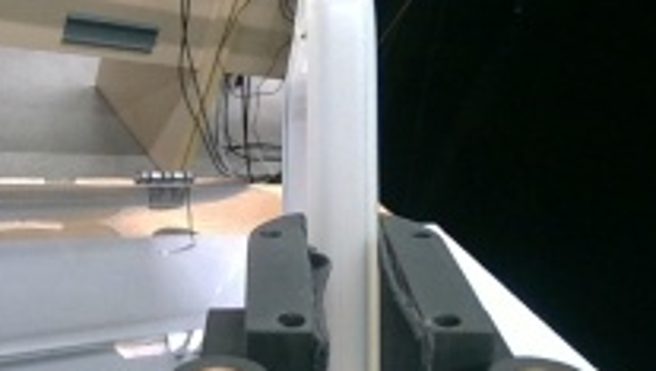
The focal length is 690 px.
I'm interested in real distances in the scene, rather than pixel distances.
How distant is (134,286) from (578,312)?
3.806 ft

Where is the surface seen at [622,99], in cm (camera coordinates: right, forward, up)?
(53.2, 131.3, 15.2)

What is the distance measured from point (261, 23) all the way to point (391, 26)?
0.374 meters

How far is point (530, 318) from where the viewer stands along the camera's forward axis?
557mm

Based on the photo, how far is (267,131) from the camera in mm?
2038

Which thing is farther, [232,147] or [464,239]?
[232,147]

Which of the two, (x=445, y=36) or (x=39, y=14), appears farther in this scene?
(x=445, y=36)

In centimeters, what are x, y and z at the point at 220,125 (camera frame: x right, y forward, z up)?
(-29.4, 185.3, 15.9)

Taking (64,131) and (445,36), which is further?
(64,131)

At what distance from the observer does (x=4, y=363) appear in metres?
0.314

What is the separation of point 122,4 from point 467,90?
0.782 metres

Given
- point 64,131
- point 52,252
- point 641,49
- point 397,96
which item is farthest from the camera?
point 64,131

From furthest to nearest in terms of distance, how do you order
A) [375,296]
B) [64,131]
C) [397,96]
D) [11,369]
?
[64,131], [397,96], [11,369], [375,296]

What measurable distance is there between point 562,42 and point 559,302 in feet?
1.685

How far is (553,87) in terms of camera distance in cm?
142.5

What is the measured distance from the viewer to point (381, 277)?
9.7 cm

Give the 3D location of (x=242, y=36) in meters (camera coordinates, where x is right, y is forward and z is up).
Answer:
(-0.208, 1.656, 0.352)

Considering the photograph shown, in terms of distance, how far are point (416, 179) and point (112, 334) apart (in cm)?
138.0

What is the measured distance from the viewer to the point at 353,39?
108 millimetres

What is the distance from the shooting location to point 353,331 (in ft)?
0.318

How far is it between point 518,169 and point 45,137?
1.182m

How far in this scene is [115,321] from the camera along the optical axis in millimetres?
368

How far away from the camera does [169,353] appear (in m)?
0.364
